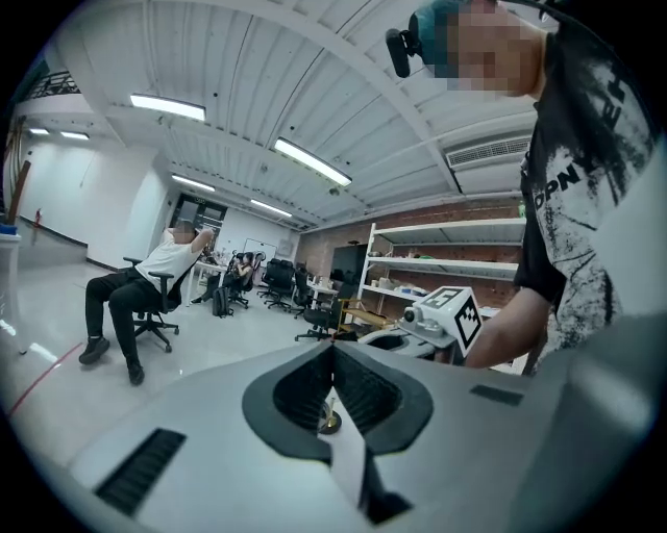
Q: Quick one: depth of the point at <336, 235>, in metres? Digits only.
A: 4.394
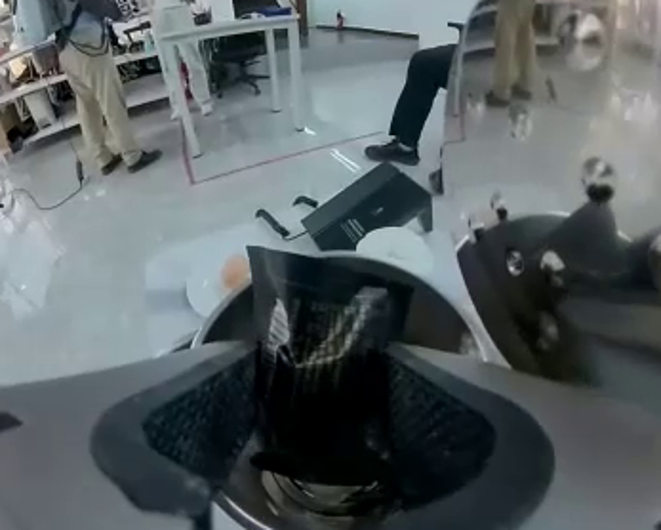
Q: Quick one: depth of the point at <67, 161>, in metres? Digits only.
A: 1.801
